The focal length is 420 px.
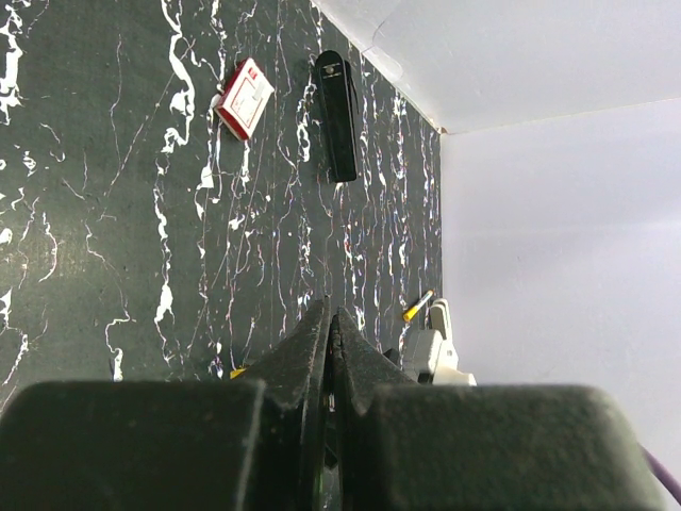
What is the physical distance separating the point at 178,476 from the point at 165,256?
30.7 cm

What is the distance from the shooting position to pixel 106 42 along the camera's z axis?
278 mm

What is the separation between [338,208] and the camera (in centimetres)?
53.9

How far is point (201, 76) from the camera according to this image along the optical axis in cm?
34.7

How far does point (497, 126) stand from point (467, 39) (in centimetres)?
35.6

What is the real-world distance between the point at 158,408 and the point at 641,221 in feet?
3.125

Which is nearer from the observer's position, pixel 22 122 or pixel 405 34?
pixel 22 122

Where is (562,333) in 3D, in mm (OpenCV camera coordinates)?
(458, 151, 826)

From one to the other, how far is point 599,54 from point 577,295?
43.3 cm

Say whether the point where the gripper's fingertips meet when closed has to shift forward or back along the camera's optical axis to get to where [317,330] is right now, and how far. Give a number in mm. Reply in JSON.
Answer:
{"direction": "back", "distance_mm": 37}

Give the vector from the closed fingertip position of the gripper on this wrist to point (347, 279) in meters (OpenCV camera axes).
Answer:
(0.021, 0.009, 0.404)

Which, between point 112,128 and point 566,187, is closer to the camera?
point 112,128

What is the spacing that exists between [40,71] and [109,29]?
0.062 metres

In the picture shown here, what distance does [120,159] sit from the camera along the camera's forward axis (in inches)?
11.19

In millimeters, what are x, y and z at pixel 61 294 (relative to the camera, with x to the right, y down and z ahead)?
(-164, 22, 248)

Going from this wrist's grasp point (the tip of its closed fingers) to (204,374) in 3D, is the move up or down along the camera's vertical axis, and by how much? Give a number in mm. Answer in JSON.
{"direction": "down", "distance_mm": 76}

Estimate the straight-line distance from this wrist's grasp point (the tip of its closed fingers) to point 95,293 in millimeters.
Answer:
191

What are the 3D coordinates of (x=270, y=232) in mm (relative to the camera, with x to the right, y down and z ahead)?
(-62, -26, 420)

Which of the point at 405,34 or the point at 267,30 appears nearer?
the point at 267,30

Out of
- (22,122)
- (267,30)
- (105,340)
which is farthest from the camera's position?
(267,30)

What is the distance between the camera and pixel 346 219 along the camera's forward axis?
1.823 feet

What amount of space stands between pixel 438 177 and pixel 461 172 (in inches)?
2.74

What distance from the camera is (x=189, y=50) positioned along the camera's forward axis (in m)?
0.338

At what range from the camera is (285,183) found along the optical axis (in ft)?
1.457

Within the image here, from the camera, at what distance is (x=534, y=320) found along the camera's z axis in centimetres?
85.3

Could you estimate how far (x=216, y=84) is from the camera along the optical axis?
0.362 m

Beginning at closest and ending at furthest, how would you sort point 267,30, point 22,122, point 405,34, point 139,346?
point 22,122 < point 139,346 < point 267,30 < point 405,34
